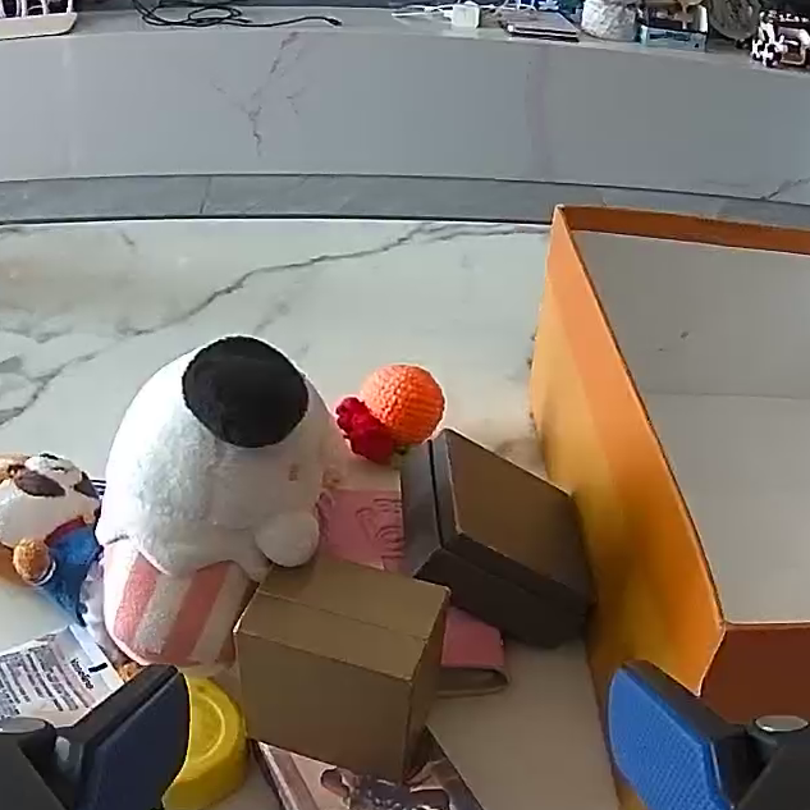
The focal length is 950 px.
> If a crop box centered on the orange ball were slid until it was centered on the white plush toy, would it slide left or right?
left
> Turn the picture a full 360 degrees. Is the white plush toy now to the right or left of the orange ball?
left
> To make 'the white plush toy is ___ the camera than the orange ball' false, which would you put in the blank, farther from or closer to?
farther from
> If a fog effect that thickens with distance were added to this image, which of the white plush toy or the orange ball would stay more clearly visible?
the white plush toy
